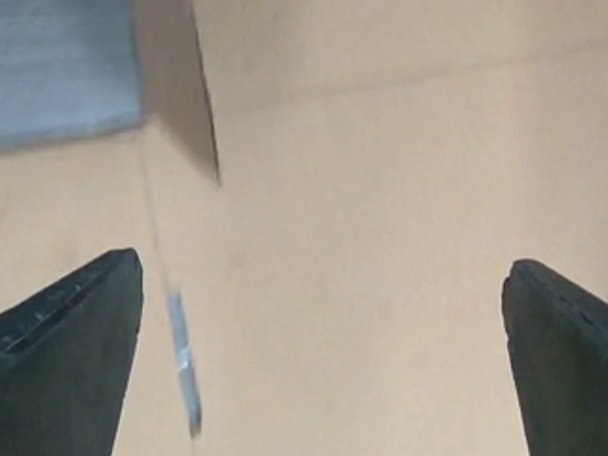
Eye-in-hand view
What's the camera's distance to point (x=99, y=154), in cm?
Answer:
Roughly 22.9cm.
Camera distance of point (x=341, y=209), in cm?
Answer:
Roughly 26.8cm.
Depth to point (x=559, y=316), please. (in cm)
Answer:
Roughly 11.2cm.
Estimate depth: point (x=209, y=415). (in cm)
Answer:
Roughly 28.6cm.
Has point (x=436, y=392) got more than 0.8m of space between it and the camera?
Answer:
No.
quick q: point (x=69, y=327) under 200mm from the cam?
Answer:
Yes.
